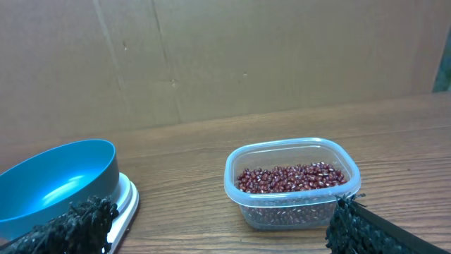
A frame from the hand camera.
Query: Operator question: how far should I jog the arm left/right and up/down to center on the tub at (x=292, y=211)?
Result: right: 3.1 inches and down: 4.9 inches
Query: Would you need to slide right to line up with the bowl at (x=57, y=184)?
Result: no
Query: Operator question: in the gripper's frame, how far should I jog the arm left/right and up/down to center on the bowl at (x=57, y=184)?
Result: left: 10.7 inches and down: 6.7 inches
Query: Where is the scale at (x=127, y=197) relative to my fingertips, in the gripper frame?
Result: left: 5.8 inches, down: 6.7 inches and forward: 7.6 inches
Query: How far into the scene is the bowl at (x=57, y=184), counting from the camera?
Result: 14.5 inches
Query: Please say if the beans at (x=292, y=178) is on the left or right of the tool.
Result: right
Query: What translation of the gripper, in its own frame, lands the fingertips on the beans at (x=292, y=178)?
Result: right: 3.6 inches, down: 4.6 inches and forward: 6.9 inches
